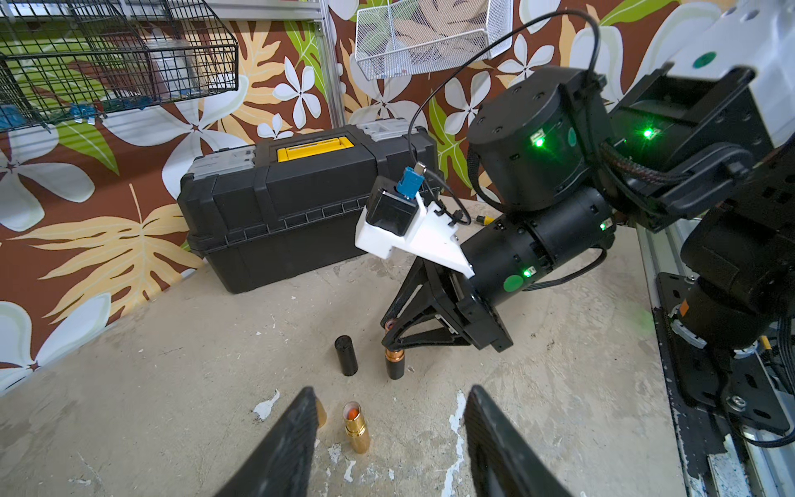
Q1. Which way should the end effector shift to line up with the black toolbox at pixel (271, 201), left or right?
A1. Left, I think.

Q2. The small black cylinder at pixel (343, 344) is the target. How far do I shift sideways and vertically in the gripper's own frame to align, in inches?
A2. Move the gripper 2.3 in left and 5.9 in down.

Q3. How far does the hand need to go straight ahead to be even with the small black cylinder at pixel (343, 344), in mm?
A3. Approx. 172 mm.

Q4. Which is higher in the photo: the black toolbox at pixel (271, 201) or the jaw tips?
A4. The black toolbox at pixel (271, 201) is higher in the photo.

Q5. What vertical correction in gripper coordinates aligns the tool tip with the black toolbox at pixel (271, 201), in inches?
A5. The up/down offset of the black toolbox at pixel (271, 201) from the tool axis, in gripper coordinates, is 1.7 in down.

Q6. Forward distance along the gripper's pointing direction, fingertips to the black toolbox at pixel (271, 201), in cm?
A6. That'd be 32.8 cm.

